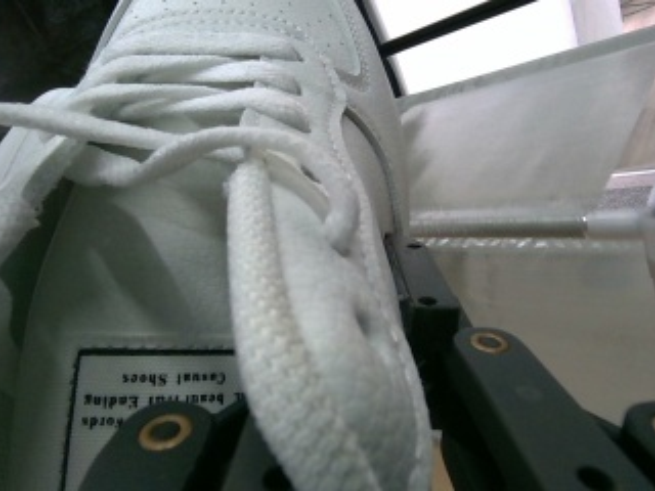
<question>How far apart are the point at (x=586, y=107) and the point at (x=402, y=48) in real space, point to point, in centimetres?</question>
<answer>roughly 108.4 cm</answer>
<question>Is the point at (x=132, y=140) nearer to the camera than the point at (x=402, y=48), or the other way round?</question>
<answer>The point at (x=132, y=140), I think.</answer>
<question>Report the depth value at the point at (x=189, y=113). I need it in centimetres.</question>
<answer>That's 9.2 cm.</answer>
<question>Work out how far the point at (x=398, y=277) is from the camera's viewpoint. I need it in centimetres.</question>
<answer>Looks like 9.1 cm.</answer>
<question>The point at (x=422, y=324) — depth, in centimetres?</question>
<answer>Its depth is about 8.0 cm.</answer>
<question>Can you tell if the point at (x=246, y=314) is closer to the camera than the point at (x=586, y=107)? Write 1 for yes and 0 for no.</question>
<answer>1</answer>
